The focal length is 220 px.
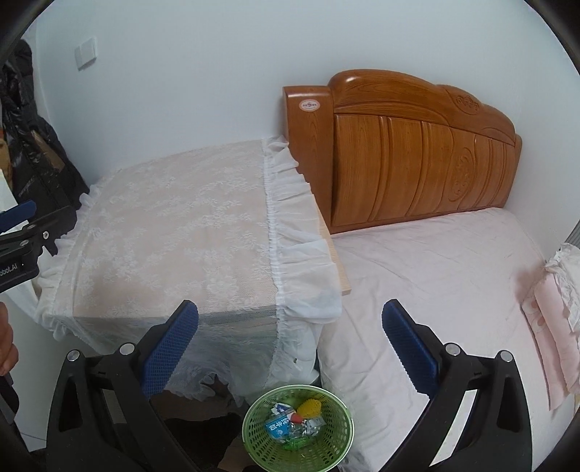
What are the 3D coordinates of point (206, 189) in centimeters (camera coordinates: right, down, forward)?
(-20.2, -12.2, 51.3)

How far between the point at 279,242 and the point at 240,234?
0.079 m

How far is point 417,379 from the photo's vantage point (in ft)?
0.212

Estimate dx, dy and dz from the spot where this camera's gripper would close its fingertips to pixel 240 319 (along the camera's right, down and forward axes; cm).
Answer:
(-7.3, 8.3, 18.6)

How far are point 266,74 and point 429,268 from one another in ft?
2.807

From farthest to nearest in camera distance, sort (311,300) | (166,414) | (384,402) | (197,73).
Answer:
1. (166,414)
2. (197,73)
3. (384,402)
4. (311,300)

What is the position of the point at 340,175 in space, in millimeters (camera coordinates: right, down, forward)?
(160, -196, 659)

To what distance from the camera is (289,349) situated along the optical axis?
357 millimetres

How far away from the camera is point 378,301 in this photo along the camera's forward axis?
62.9 centimetres

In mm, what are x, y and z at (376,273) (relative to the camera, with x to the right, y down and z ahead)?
(291, 112, 698)

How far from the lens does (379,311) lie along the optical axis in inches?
23.94

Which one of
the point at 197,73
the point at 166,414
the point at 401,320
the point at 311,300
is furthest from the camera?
the point at 166,414

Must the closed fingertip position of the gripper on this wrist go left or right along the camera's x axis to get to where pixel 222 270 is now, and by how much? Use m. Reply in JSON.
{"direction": "left", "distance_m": 0.109}

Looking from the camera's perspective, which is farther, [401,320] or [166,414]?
[166,414]

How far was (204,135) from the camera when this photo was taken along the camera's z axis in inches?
25.53

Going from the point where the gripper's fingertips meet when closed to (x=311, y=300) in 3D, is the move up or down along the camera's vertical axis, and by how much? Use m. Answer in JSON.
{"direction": "down", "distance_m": 0.050}

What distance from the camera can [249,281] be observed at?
335mm

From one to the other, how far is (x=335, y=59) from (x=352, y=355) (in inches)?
34.56

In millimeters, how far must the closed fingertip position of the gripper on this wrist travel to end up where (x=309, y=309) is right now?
182

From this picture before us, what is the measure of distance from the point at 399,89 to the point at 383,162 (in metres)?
0.263

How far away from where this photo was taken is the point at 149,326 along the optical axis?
0.295 metres

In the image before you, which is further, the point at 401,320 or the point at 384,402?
the point at 384,402

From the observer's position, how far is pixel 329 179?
695mm

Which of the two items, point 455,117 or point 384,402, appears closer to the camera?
point 384,402

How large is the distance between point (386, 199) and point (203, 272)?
66.7cm

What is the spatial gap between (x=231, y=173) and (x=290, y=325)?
16.13 inches

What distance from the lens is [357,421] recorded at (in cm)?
41.2
